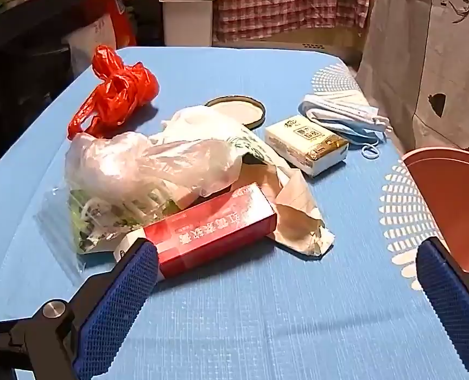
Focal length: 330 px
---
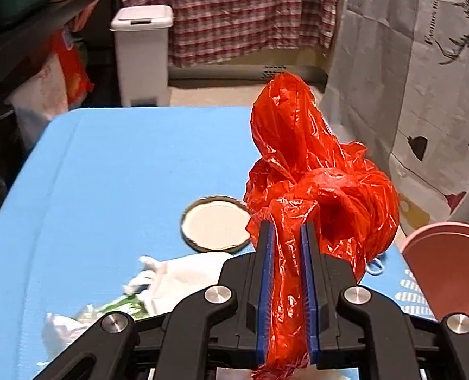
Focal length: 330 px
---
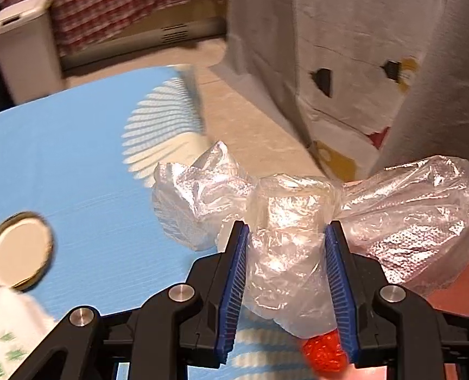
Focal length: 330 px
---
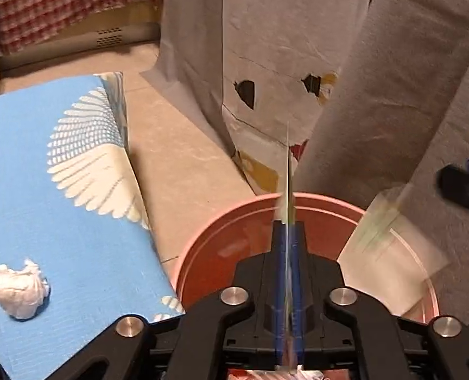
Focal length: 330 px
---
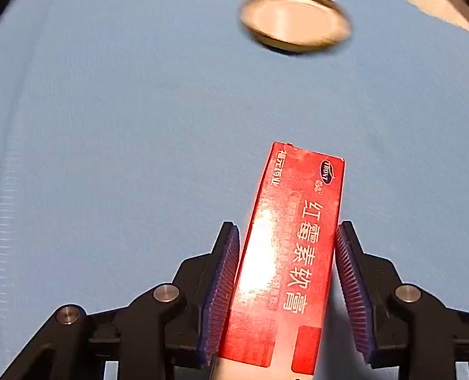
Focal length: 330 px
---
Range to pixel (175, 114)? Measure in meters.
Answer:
Somewhere near 0.180 m.
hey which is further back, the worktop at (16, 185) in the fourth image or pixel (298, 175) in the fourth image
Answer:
Pixel (298, 175) in the fourth image sits farther back.
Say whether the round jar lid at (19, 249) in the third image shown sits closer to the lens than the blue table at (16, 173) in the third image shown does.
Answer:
yes
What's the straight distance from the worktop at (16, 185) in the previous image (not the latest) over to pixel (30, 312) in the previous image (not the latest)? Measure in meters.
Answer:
Around 0.141 m.
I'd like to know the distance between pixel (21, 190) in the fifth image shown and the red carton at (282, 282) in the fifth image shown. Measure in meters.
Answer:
Somewhere around 0.143 m.
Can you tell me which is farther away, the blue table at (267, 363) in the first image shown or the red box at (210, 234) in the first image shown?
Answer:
I think the red box.
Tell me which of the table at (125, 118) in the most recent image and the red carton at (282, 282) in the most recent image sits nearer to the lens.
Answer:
The closer one is the red carton.
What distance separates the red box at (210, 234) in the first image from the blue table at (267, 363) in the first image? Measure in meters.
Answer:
I get 0.094 m.
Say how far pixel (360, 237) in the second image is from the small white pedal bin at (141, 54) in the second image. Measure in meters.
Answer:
0.998 m or so.
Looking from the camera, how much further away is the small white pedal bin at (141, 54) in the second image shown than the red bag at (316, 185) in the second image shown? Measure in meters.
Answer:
The small white pedal bin at (141, 54) in the second image shown is 0.826 m farther back.
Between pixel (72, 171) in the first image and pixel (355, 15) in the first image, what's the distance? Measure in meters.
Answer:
Around 1.283 m.
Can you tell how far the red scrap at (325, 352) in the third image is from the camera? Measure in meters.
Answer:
0.409 m, roughly.
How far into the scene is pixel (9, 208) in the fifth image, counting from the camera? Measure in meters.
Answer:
0.150 m.
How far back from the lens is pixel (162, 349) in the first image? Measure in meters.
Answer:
Approximately 0.196 m.
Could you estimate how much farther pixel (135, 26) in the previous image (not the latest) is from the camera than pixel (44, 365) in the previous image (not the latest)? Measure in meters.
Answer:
Close to 0.962 m.
